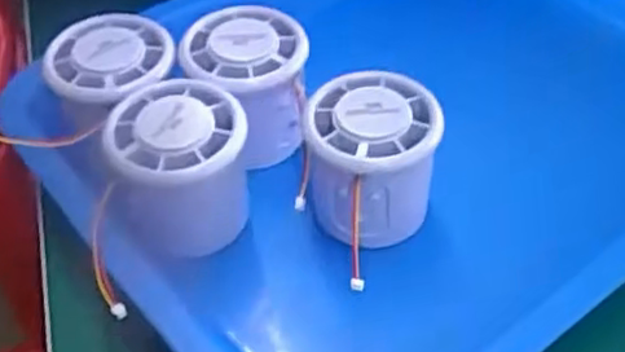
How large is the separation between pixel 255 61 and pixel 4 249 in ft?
1.990

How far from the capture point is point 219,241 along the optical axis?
1.173 ft

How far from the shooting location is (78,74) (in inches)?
14.14

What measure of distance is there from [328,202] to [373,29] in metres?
0.188

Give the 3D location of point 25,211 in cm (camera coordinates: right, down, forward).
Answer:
(-29.5, 3.7, 86.0)

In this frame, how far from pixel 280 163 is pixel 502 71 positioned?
167 mm

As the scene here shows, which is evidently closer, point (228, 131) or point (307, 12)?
point (228, 131)

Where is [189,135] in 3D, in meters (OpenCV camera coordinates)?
(-0.049, -0.016, 0.330)

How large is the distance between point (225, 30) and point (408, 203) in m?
0.113

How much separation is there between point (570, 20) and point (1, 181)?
60.6cm

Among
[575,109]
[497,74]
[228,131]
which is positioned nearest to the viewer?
[228,131]

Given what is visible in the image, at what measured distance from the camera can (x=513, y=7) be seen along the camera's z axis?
1.551 feet

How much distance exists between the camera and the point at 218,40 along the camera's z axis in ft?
1.222

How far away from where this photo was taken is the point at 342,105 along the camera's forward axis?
0.340 m

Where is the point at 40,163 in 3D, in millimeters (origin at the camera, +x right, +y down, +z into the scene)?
(-113, -5, 350)

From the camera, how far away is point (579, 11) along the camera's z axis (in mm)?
447

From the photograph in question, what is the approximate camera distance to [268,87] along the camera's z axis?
35.7cm

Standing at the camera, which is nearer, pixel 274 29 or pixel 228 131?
pixel 228 131

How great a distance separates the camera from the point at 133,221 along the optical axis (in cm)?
34.7

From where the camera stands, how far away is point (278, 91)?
363 mm

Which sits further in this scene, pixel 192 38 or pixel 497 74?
pixel 497 74

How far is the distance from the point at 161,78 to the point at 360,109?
0.290 feet

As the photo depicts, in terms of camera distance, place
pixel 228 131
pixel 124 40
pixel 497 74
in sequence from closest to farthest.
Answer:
pixel 228 131
pixel 124 40
pixel 497 74
